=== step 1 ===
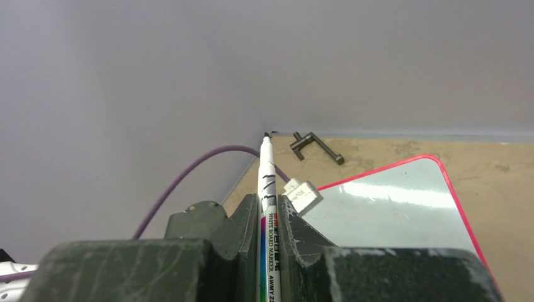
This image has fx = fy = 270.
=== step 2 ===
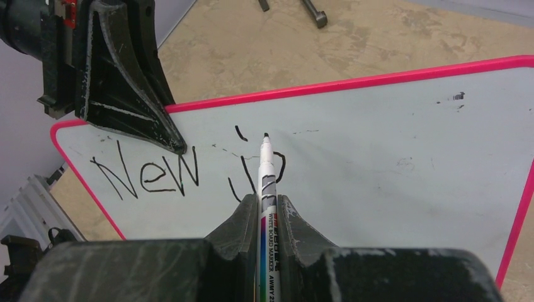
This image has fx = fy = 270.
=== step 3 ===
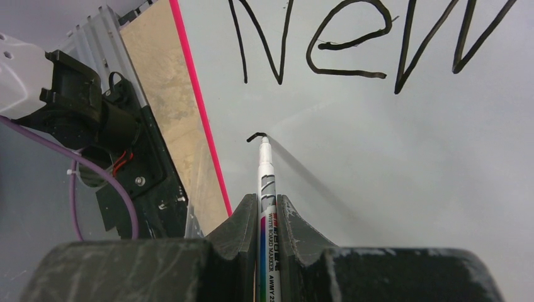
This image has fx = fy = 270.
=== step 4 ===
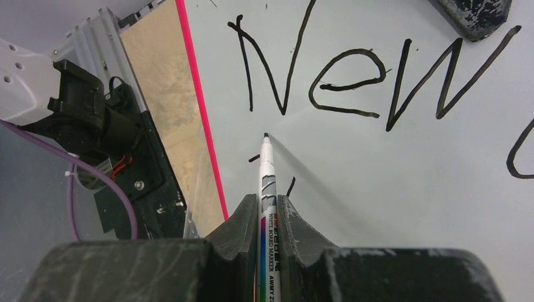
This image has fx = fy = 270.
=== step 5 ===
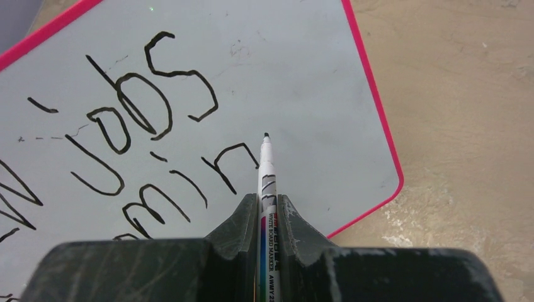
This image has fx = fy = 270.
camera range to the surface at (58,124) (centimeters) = 18
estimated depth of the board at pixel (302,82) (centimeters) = 20
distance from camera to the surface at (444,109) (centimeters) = 34
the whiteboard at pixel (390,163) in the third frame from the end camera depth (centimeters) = 16
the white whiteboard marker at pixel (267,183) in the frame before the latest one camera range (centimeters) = 15
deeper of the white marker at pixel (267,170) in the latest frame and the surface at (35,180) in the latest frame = surface at (35,180) in the latest frame
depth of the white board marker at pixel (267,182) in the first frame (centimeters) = 14
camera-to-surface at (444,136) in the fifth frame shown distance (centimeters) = 33
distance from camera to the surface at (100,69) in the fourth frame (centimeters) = 49
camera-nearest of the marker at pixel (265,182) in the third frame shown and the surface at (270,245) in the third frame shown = surface at (270,245) in the third frame shown
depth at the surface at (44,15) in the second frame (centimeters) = 16
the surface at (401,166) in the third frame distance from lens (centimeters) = 16
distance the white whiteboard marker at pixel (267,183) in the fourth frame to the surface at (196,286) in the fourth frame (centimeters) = 11
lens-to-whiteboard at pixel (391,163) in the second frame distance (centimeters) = 20
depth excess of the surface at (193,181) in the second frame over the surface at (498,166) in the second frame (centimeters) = 8
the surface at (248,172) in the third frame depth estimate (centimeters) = 22
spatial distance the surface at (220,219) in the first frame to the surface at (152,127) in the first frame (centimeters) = 62
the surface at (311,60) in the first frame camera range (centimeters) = 73
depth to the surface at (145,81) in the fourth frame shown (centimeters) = 46
